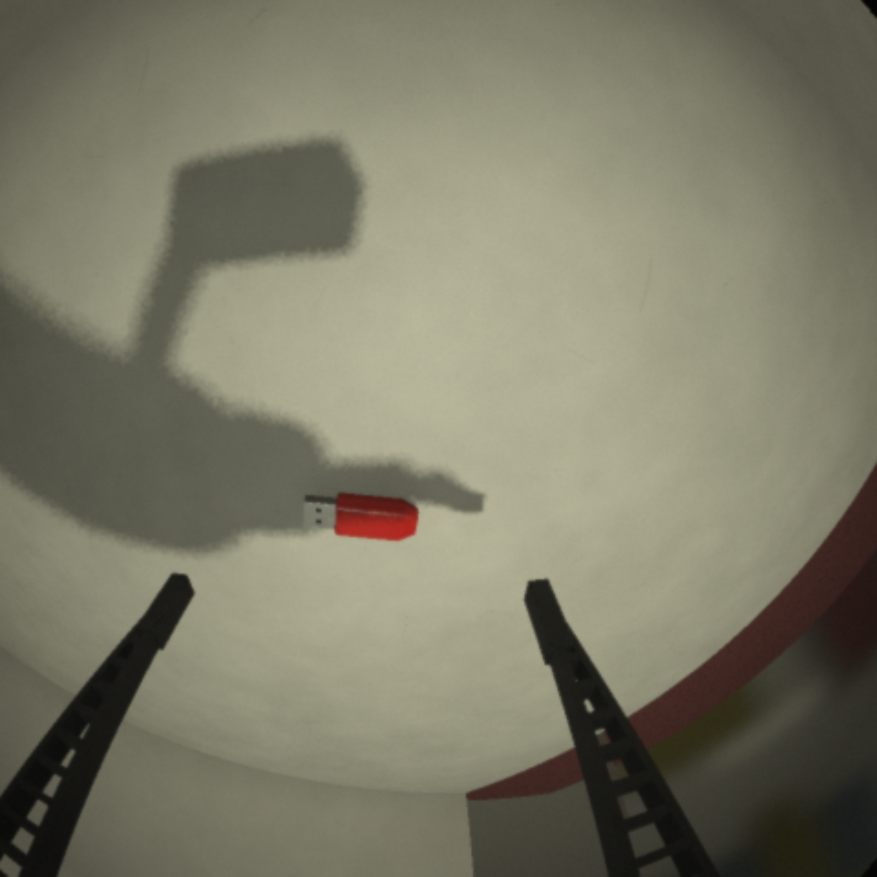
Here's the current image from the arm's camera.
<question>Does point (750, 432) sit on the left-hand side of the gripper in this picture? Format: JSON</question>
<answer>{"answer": false}</answer>
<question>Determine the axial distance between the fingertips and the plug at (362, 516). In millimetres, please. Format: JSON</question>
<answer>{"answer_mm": 35}</answer>
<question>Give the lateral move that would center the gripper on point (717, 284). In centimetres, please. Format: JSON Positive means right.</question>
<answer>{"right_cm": 13.1}</answer>
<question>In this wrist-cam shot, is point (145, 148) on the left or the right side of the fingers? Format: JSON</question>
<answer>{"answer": "left"}</answer>
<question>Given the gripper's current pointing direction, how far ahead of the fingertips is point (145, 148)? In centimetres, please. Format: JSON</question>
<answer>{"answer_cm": 2.8}</answer>
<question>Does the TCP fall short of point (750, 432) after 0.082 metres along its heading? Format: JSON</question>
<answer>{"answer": false}</answer>
